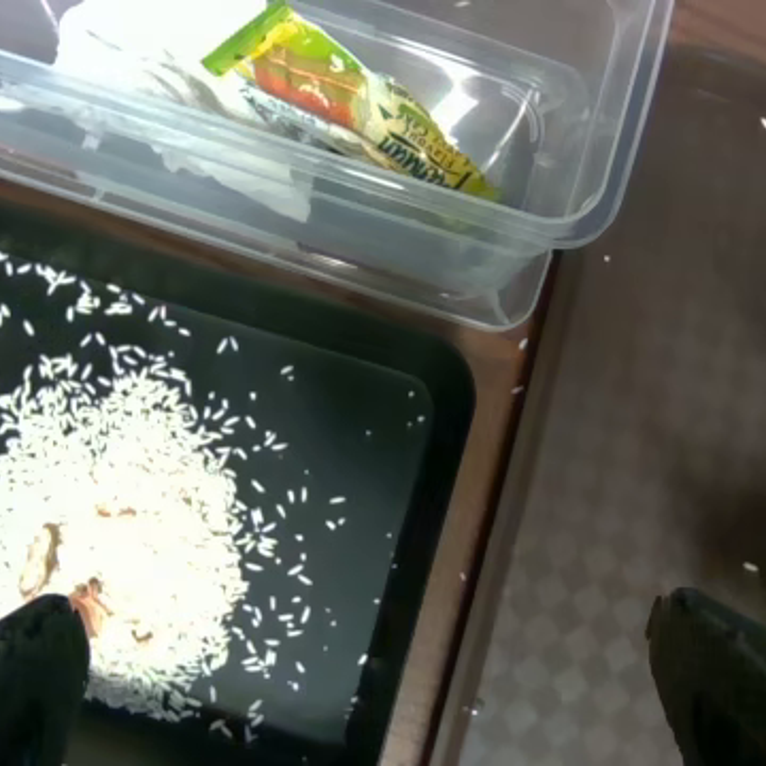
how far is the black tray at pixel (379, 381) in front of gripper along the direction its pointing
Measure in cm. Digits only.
21

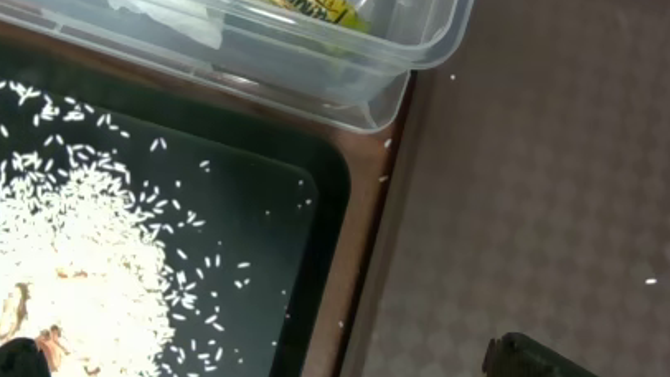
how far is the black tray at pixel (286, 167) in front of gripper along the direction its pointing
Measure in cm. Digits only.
21

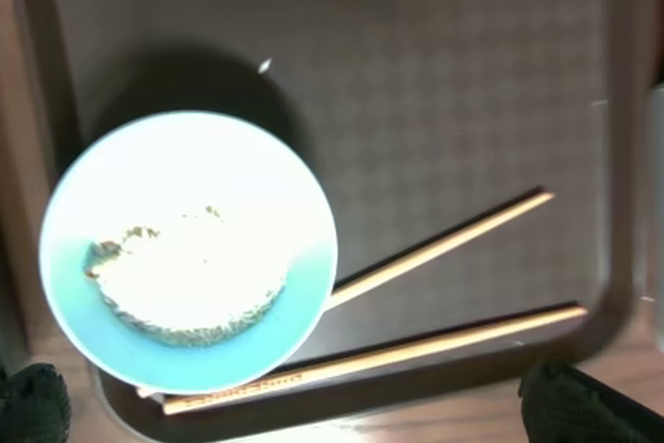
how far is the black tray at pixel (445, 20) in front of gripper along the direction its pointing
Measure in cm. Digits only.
21

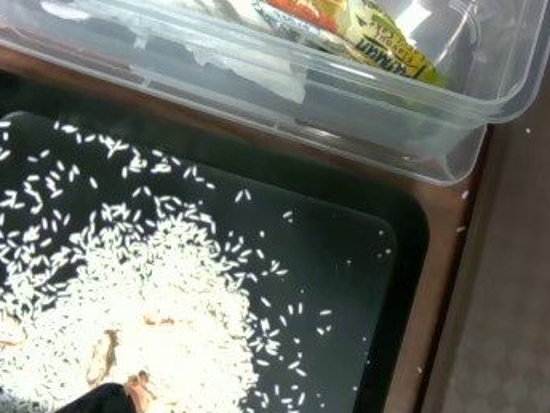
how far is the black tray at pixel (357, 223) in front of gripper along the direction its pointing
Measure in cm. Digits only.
21

